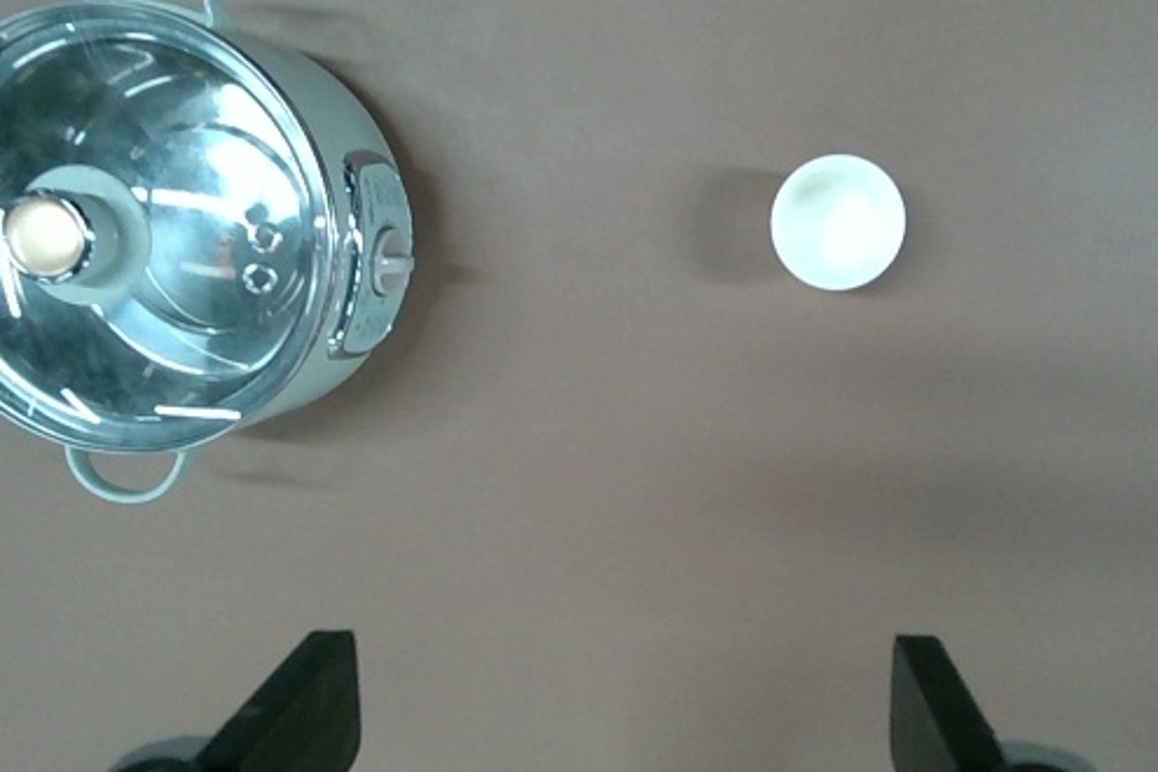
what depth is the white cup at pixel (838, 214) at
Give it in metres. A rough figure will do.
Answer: about 0.55 m
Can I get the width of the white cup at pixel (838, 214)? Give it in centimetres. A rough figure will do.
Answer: about 8 cm
